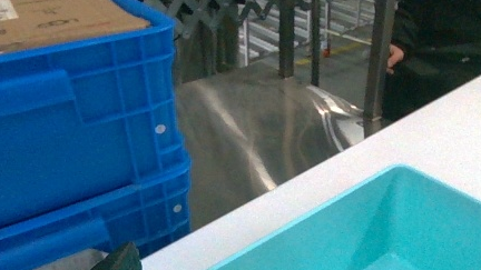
> How far forward, along the gripper's axis, is the big dark blue plastic crates at x=46, y=137 from the tips of the jaws? Use a full sentence.
Counting only the direction the gripper points, the big dark blue plastic crates at x=46, y=137 is ahead of the jaw tips by 0.27 m.
> What lateral offset separates the big dark blue plastic crates at x=46, y=137 from the gripper's fingertips? Use a full sentence.
The lateral offset of the big dark blue plastic crates at x=46, y=137 from the gripper fingertips is 0.22 m to the left.
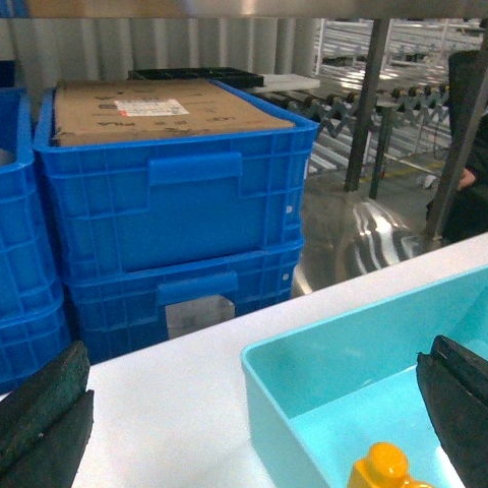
> How far forward, along the gripper's axis, is the yellow brick at x=382, y=470 from the tips of the jaws? Use a full sentence.
Counting only the direction the gripper points, the yellow brick at x=382, y=470 is ahead of the jaw tips by 0.08 m.
> What lateral offset separates the yellow brick at x=382, y=470 from the gripper's fingertips? Use a full sentence.
The lateral offset of the yellow brick at x=382, y=470 from the gripper fingertips is 0.10 m to the right.
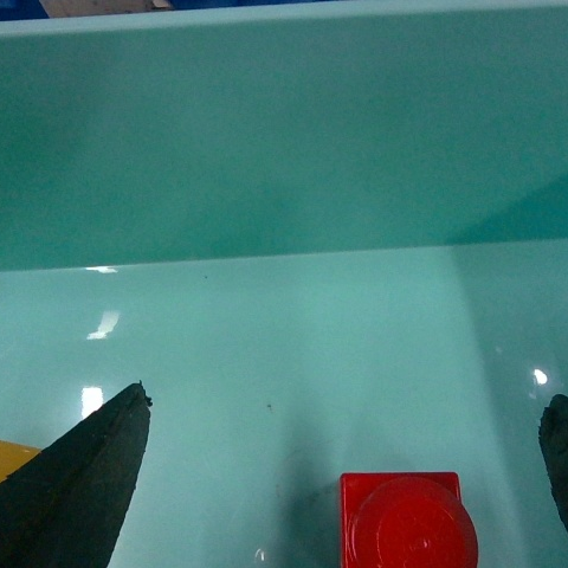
> How far forward, along the gripper's axis, is the box at x=272, y=178 from the tips of the jaws? Use a full sentence.
Counting only the direction the gripper points, the box at x=272, y=178 is ahead of the jaw tips by 0.07 m.
> What lateral offset separates the box at x=272, y=178 from the gripper's fingertips? Use a full sentence.
The lateral offset of the box at x=272, y=178 from the gripper fingertips is 0.02 m to the left.
